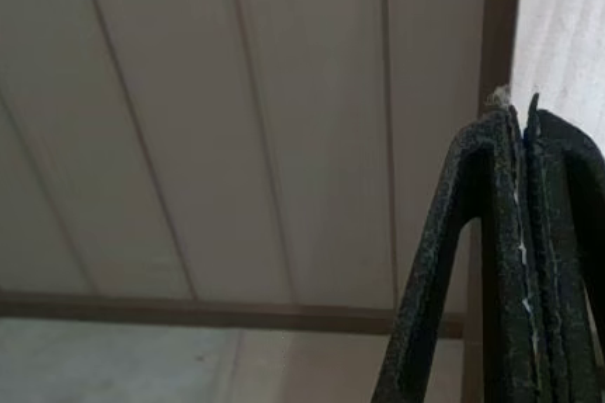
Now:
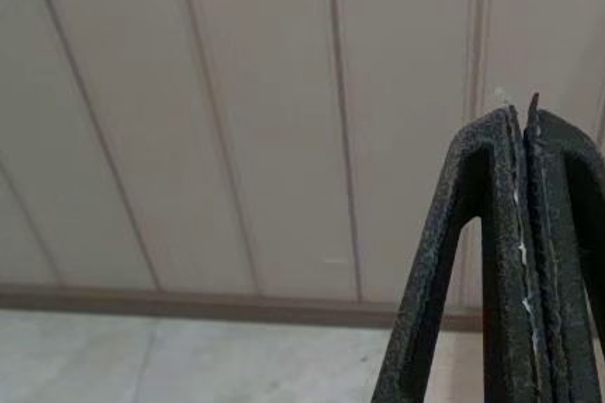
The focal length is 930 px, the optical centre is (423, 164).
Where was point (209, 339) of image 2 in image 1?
[46, 338]
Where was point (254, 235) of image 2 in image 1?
[75, 234]
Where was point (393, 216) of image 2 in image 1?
[206, 215]
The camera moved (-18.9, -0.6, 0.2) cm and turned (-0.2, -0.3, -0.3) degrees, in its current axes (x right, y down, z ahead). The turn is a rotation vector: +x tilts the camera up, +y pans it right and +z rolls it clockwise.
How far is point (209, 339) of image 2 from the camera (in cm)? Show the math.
Match in image 1: (46, 338)
Lens distortion: small
Corrected for the turn = (46, 338) rotated by (0.2, 0.3, 0.3) degrees = (51, 332)
Parallax in x = 51 - 209 = -158 px
Pixels from centre = 51 - 423 = -372 px
Depth = (focal length * move right - pixels from centre * move ahead) / parallax = (930 * (-18.9) - (-372) * 0.2) / (-158) = (-17577 - (-74.4)) / (-158) = -17502.6 / (-158) = 110.8 cm
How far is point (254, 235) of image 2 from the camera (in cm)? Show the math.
Match in image 1: (75, 234)
Lens distortion: small
Corrected for the turn = (75, 234) rotated by (0.2, 0.3, 0.3) degrees = (80, 229)
Parallax in x = 80 - 254 = -174 px
Pixels from centre = 80 - 423 = -343 px
Depth = (focal length * move right - pixels from centre * move ahead) / parallax = (930 * (-18.9) - (-343) * 0.2) / (-174) = (-17577 - (-68.6)) / (-174) = -17508.4 / (-174) = 100.6 cm
